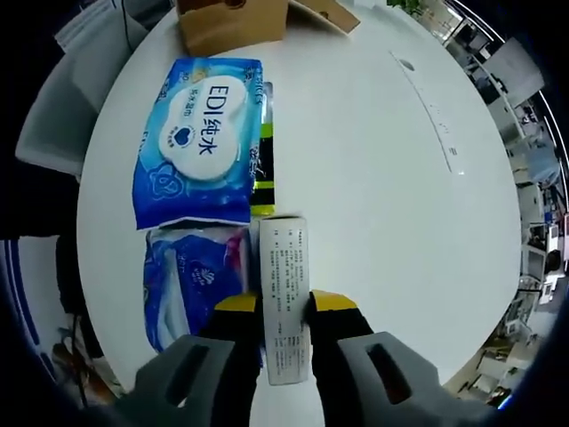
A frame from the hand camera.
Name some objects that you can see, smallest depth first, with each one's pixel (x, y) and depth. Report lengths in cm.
- blue wet wipes pack: [187, 273]; 9.6 cm
- blue wet wipes pack: [197, 155]; 13.2 cm
- black yellow package: [262, 200]; 16.8 cm

